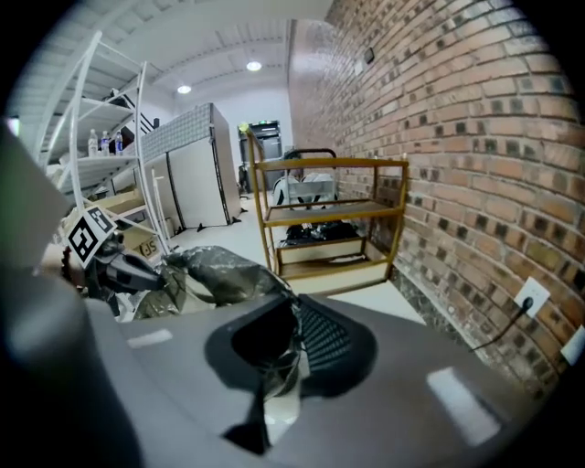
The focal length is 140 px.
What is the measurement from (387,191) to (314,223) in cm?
82.2

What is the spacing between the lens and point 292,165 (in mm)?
447

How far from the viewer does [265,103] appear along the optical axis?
4.090 metres

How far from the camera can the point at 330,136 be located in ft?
4.626

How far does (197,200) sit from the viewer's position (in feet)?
6.157

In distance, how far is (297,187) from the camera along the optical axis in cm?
133.9

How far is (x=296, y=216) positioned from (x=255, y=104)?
6.020 metres

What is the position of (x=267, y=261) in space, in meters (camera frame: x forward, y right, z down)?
(0.604, -0.121, 0.147)

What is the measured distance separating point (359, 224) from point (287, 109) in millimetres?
5488

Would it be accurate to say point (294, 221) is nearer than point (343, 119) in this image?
Yes

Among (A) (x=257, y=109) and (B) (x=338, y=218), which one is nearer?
(B) (x=338, y=218)

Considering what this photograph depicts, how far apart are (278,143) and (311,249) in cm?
525.7

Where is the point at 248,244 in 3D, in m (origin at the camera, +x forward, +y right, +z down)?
(1.403, -0.483, 0.160)

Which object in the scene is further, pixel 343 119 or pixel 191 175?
pixel 191 175

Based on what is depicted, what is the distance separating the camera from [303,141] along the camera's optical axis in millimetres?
2877

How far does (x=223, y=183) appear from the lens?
73.27 inches

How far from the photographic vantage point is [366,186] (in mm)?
921

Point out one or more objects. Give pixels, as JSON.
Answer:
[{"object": "bag", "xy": [219, 273]}]
